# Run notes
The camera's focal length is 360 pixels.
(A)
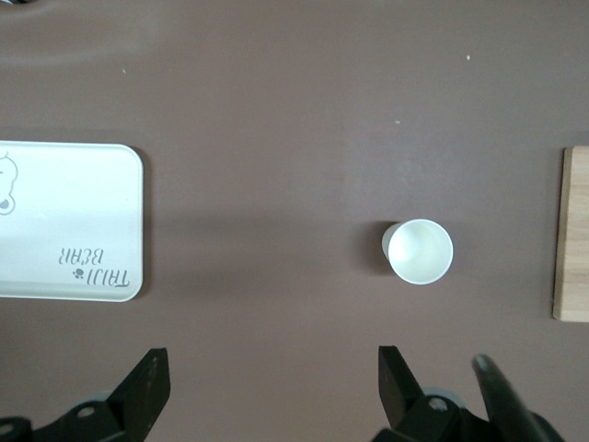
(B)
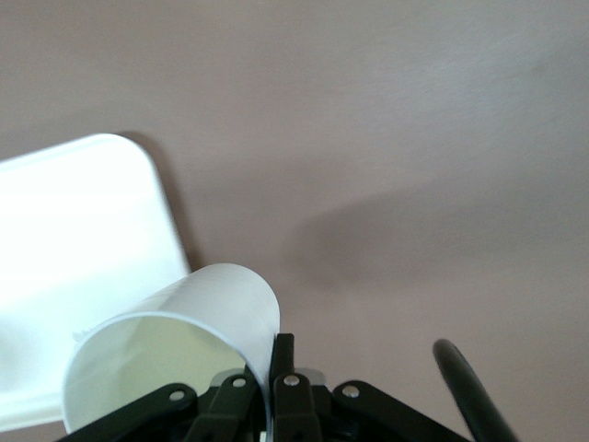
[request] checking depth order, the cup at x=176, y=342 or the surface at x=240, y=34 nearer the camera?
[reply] The closer one is the cup at x=176, y=342.
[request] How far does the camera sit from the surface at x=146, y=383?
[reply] Maybe 15.5 centimeters.
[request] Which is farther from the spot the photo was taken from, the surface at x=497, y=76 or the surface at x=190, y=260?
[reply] The surface at x=190, y=260.
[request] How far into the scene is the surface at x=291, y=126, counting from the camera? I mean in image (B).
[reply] Estimated at 25.7 centimeters.
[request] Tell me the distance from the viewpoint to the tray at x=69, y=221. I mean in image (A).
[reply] Somewhere near 50.5 centimeters.
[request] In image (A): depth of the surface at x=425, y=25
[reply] Depth: 47.7 centimeters.
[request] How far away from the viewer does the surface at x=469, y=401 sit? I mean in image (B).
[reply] Somewhere near 10.8 centimeters.
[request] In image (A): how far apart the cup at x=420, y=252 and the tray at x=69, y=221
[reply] The distance is about 49.6 centimeters.
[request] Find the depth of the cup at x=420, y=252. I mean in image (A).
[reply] Maybe 48.5 centimeters.
